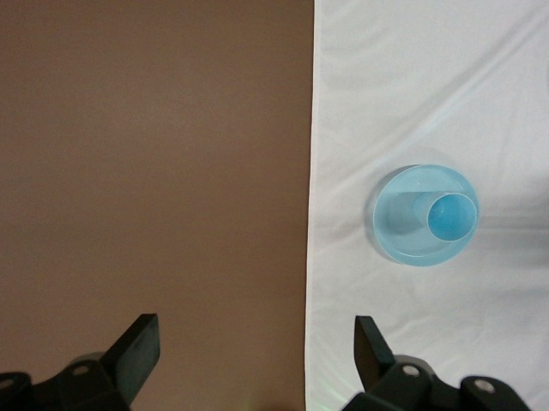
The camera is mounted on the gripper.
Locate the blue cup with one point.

column 451, row 217

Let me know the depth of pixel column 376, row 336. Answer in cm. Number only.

12.9

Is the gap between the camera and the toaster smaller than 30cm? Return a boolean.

no toaster visible

